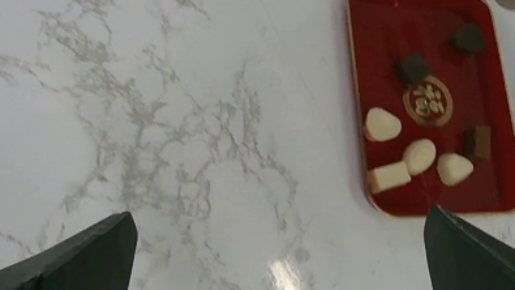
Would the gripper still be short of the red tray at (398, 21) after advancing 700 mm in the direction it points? No
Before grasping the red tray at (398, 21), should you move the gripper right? Yes
